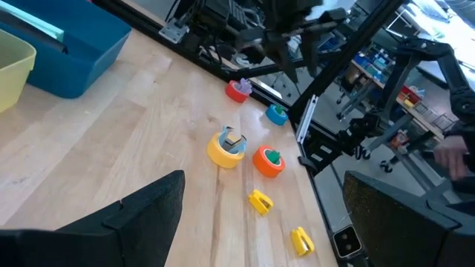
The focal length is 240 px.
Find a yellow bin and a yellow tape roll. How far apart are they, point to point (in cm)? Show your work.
Yellow bin: at (17, 50), depth ≈ 25.5 cm
Yellow tape roll: at (226, 159), depth ≈ 39.4 cm
Offset across the image ≈ 25.3 cm
Depth offset = 39.4 - 25.5 = 13.9 cm
Total distance = √(offset across the image² + depth offset²) = √(25.3² + 13.9²) = 28.9 cm
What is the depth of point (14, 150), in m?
0.235
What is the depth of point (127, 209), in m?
0.069
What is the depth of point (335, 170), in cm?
282.6
